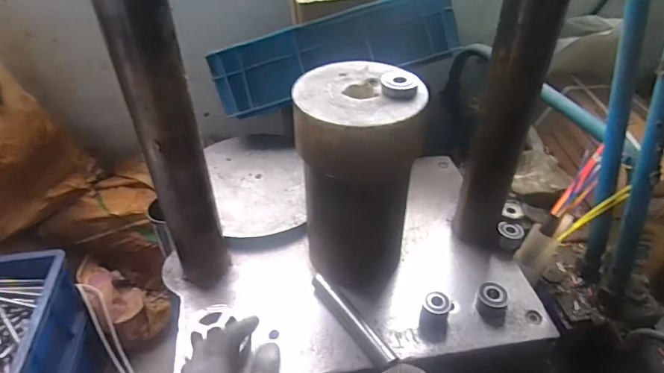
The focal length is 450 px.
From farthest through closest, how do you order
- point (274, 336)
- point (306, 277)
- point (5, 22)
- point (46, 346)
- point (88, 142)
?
point (88, 142) → point (5, 22) → point (46, 346) → point (306, 277) → point (274, 336)

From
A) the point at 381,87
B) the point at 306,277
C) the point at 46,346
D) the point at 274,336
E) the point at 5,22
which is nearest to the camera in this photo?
the point at 381,87

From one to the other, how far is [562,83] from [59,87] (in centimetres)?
123.1

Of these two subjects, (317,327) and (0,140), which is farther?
(0,140)

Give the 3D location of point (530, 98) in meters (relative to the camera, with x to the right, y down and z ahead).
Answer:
(0.227, -0.100, 0.517)

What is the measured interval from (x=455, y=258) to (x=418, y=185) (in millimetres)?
161

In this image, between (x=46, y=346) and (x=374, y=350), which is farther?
(x=46, y=346)

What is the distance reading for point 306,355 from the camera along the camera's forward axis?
1.754ft

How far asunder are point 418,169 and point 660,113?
1.192 ft

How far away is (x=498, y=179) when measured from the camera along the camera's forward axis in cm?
59.5

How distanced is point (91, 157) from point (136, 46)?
30.43 inches

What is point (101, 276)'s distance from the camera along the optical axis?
1023 mm

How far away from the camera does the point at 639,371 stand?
743 mm

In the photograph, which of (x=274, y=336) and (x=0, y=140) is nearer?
(x=274, y=336)

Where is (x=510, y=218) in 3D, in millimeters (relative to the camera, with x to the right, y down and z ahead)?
(263, 48, 667)

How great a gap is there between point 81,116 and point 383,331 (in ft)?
3.04

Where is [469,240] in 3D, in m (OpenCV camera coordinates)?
(0.202, 0.079, 0.664)

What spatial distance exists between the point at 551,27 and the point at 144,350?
99.4cm

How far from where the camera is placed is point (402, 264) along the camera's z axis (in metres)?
0.65

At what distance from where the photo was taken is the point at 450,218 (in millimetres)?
709

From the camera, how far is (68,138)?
3.466 feet

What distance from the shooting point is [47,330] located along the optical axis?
80.2cm

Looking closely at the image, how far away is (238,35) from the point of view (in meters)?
1.08
